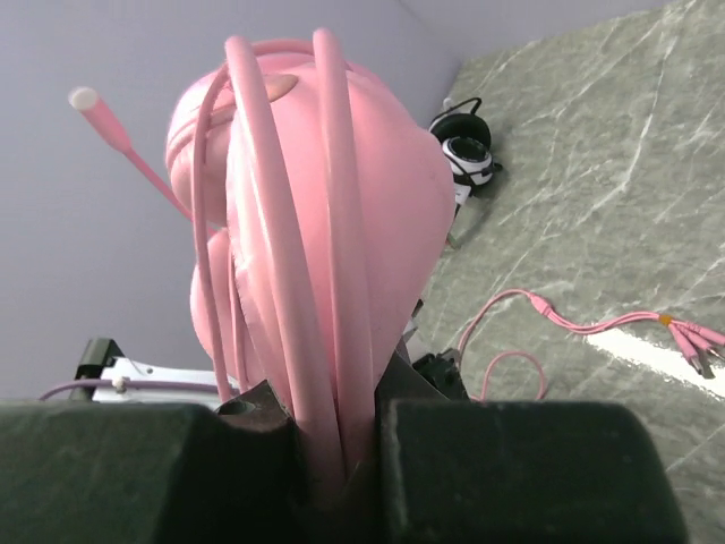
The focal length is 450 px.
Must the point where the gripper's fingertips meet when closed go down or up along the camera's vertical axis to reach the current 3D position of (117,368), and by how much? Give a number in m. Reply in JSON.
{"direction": "down", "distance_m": 0.078}

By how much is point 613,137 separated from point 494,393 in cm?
35.4

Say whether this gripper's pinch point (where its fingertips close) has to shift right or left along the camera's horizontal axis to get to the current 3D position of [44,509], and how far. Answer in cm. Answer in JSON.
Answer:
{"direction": "left", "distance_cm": 1.6}

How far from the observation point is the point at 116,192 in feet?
2.30

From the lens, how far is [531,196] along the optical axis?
626 millimetres

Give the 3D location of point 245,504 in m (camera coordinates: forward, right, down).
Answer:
(0.042, -0.012, 0.022)

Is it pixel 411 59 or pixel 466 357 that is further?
pixel 411 59

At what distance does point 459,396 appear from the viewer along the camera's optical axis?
31.0 cm

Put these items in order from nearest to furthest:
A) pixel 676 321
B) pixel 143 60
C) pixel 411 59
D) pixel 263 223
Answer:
pixel 263 223
pixel 676 321
pixel 143 60
pixel 411 59

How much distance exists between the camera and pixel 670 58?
53.7 cm

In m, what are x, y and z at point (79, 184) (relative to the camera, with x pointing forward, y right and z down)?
(0.679, -0.448, -0.132)

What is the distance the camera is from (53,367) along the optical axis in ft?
2.35

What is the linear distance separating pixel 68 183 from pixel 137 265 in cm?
15.9

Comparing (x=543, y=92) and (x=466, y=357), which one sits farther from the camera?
(x=543, y=92)

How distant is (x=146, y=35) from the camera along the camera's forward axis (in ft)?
2.22

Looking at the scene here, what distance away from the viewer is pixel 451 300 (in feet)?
2.21

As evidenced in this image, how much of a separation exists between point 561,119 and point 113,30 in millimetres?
675

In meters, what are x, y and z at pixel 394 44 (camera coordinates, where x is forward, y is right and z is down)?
(0.867, 0.047, -0.440)

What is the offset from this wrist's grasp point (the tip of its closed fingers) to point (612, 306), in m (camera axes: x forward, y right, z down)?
(0.322, 0.262, 0.021)

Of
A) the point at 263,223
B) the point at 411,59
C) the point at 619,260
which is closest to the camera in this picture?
the point at 263,223

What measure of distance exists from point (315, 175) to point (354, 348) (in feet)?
0.10

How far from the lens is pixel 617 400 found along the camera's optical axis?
0.43 m

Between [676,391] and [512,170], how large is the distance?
39.0 centimetres

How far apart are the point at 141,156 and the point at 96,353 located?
0.39m

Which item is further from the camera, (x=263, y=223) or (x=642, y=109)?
(x=642, y=109)

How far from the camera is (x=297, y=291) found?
0.07 m

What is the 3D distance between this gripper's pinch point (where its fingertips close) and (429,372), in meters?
0.17
